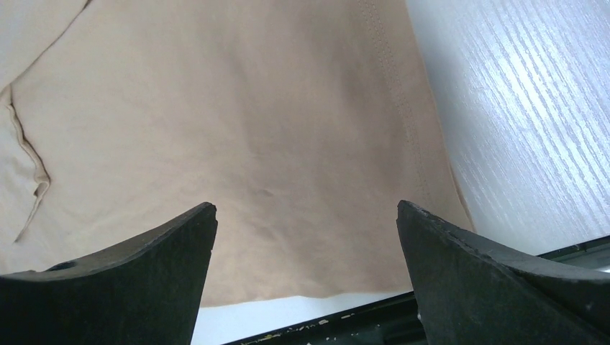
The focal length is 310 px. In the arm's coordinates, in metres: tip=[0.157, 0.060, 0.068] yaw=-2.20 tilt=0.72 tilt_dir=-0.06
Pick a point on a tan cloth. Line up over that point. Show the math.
Tan cloth: at (248, 106)
Spot straight below the gripper: (347, 174)
Error right in the image ≈ -0.074 m
Error up in the image ≈ 0.042 m
Image right, in the arm's axes = (cos(yaw), sin(yaw)) = (cos(-2.20), sin(-2.20)) = (-0.589, -0.808)
Image up, in the arm's axes = (-sin(yaw), cos(yaw)) = (0.808, -0.589)
Move = error right × image right + error up × image up = -0.074 × (-0.589, -0.808) + 0.042 × (0.808, -0.589) = (0.078, 0.035) m
New position = tip + move = (0.157, 0.060) + (0.078, 0.035) = (0.235, 0.095) m
Distance to move = √(0.078² + 0.035²) = 0.085 m
Lined up before moving (within 0.02 m)? 0.085 ≥ 0.02, so no
